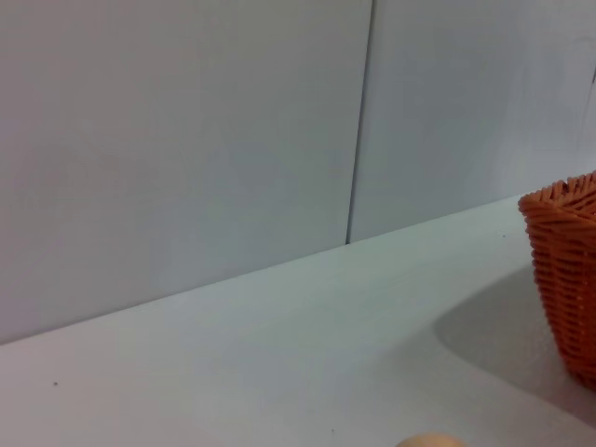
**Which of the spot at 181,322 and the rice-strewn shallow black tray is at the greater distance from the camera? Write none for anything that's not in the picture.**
none

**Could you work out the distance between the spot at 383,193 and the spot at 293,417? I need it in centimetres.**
33.2 cm

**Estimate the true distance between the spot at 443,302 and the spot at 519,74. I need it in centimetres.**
35.0 cm

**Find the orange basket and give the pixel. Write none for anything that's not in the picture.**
567,270

